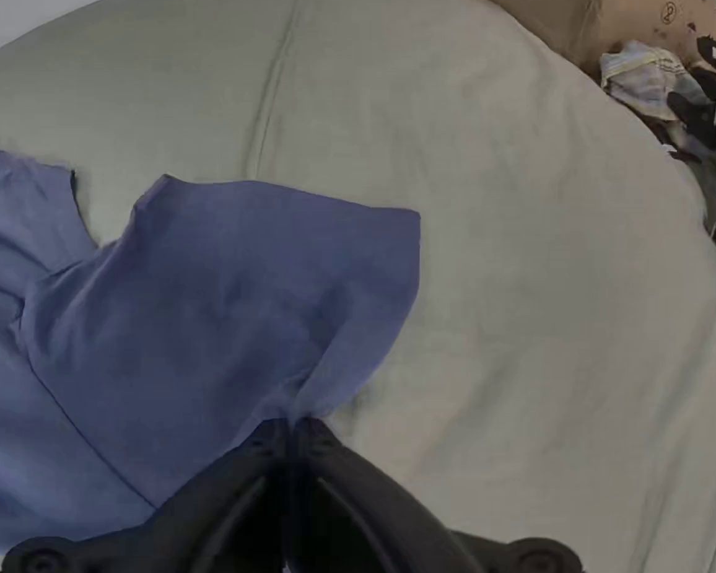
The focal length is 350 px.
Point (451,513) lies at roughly 12.9 cm from the camera.
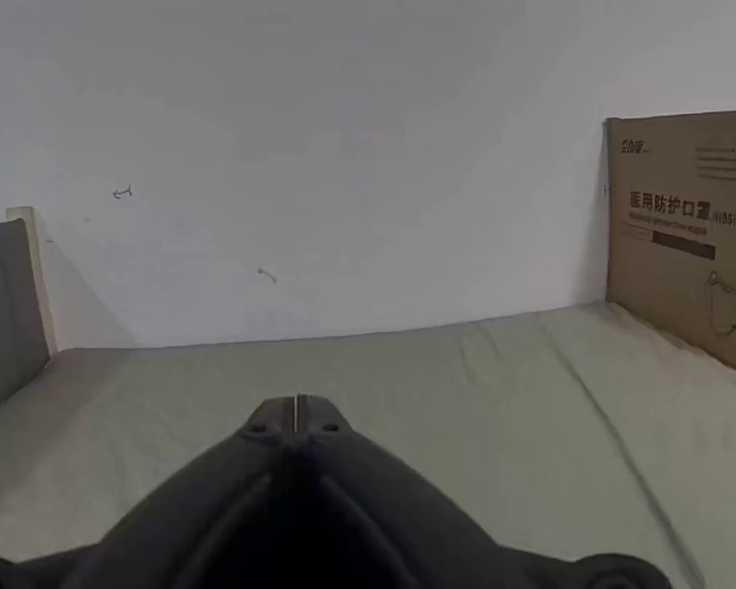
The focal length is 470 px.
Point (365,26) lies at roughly 95.0 cm from the camera.
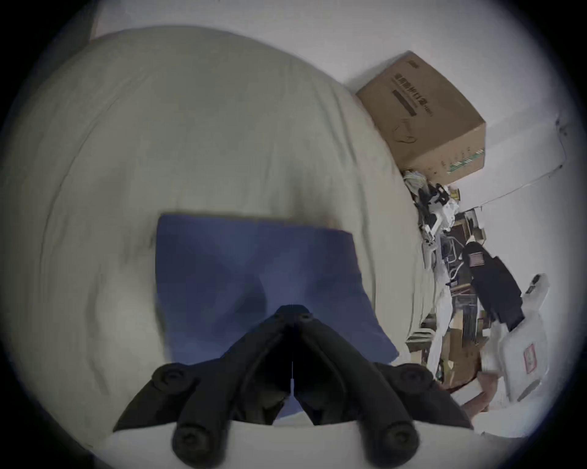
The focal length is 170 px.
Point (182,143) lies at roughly 15.9 cm from the camera.
